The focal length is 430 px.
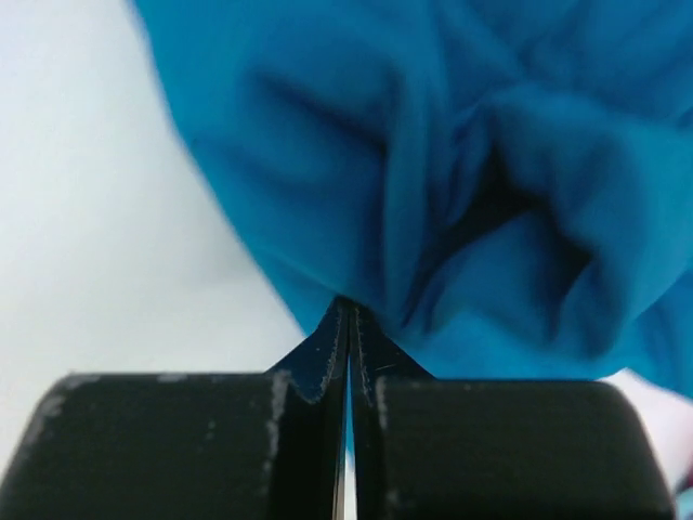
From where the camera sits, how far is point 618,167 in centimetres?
12.3

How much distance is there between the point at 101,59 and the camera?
112mm

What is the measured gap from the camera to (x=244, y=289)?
16.5cm

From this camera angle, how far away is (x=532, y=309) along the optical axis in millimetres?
145

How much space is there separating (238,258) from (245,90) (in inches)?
2.36

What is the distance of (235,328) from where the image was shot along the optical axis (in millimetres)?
174

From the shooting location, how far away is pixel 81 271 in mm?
144

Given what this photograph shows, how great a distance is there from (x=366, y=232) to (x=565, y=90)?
0.259 ft

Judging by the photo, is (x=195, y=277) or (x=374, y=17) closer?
(x=374, y=17)

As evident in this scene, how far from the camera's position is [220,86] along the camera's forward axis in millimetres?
123

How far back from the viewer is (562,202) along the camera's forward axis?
0.133m

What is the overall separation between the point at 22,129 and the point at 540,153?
0.494 feet

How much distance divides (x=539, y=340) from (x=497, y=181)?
0.058m

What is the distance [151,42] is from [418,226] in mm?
93

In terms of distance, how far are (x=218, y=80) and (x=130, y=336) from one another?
0.336 feet

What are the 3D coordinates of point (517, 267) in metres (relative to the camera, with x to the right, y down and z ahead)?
(0.056, 0.001, 0.142)

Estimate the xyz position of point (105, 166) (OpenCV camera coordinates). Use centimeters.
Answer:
(-7.5, -2.9, 12.7)

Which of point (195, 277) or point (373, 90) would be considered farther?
point (195, 277)

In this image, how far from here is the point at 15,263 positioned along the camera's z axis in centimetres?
13.7

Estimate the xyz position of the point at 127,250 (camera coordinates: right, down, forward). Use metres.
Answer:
(-0.077, -0.004, 0.144)
